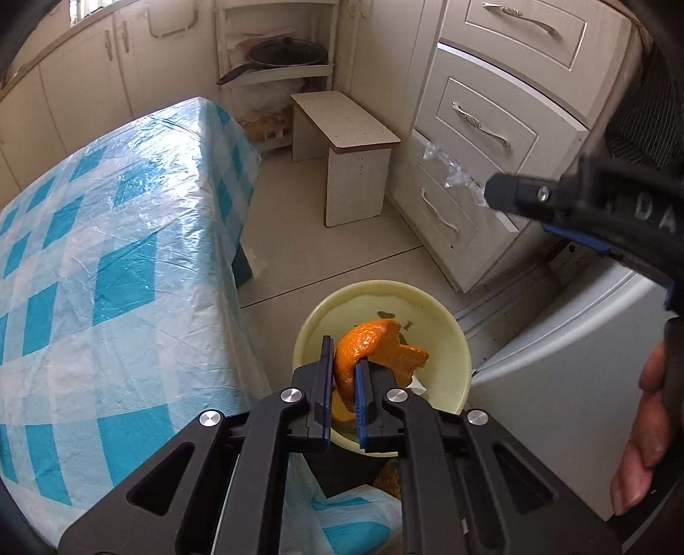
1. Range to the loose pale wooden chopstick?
I can't see the loose pale wooden chopstick here.
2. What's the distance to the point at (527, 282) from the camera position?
70.7 cm
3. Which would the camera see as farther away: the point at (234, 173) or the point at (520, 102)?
The point at (234, 173)
